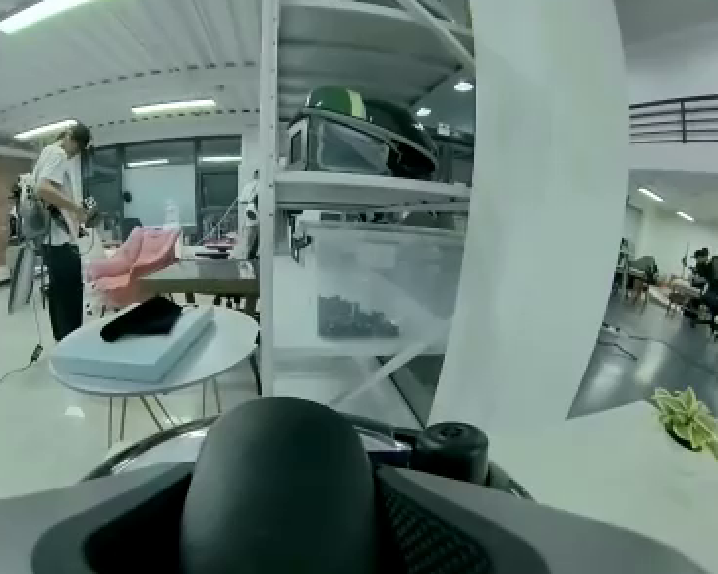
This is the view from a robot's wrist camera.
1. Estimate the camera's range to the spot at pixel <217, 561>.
2.2 in
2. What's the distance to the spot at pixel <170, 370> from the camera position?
17.5 in
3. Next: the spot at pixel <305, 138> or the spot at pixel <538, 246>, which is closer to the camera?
the spot at pixel <538, 246>
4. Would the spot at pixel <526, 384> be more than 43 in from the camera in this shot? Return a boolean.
false
